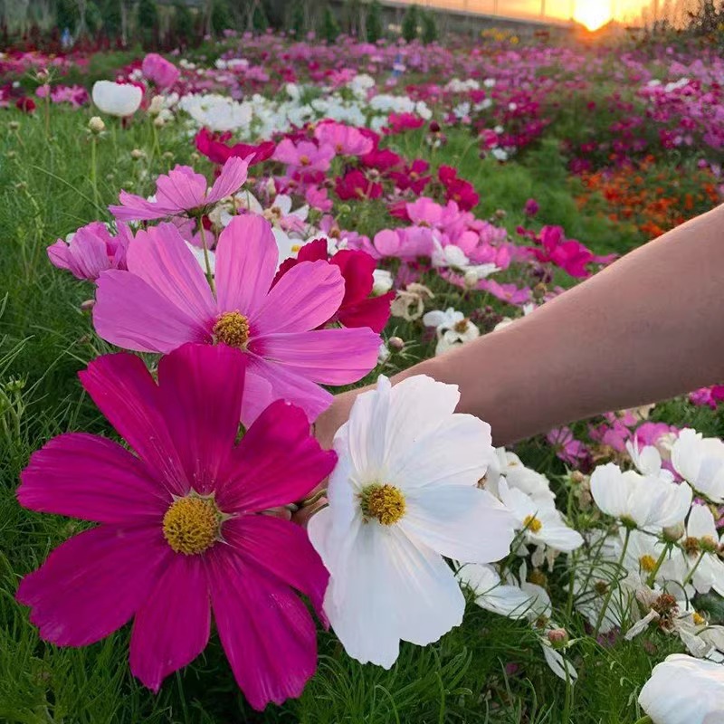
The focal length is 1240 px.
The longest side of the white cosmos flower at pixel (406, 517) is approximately 78 mm.
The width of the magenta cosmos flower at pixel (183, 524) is 85 mm.
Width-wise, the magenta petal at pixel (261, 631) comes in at 23 mm.
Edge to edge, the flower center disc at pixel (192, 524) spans 15 mm.
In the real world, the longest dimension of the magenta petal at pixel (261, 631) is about 42 mm.
